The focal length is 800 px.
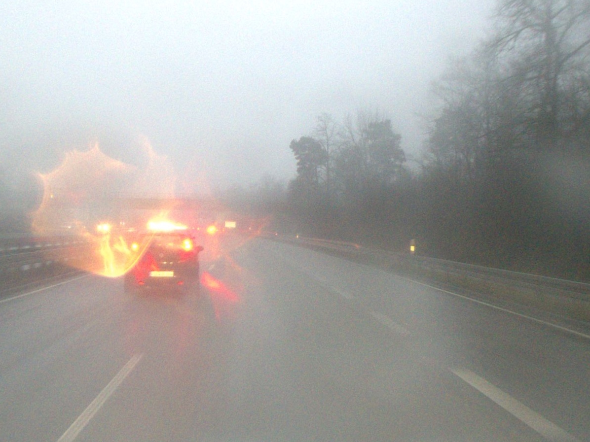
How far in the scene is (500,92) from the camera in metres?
40.2

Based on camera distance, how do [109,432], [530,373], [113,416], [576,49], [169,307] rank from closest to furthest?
[109,432], [113,416], [530,373], [169,307], [576,49]

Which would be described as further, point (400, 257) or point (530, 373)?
point (400, 257)

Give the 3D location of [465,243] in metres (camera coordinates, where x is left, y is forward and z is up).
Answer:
(-9.77, 46.02, -1.21)

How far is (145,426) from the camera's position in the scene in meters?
6.18

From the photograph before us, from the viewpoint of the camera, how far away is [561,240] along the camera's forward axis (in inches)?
1356

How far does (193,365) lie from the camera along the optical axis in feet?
29.4

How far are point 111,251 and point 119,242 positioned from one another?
0.29m

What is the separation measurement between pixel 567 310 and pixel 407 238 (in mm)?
14462

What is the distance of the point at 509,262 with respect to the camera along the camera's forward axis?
122 feet

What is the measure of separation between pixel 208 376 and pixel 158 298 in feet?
26.1

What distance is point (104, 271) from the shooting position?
15.9 meters

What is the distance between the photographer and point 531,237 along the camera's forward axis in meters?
36.3

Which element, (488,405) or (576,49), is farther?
(576,49)

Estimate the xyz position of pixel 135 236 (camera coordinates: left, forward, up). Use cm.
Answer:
(326, 1624, -30)

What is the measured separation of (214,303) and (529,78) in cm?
2891

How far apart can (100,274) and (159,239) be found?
53.7 inches

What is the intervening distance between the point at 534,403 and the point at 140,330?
10266 mm

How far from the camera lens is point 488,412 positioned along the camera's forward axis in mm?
6873

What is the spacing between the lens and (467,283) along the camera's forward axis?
2397cm

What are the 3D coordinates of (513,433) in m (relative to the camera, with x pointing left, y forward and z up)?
(-1.72, 6.32, -1.60)

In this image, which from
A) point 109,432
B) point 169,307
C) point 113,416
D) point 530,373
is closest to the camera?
point 109,432
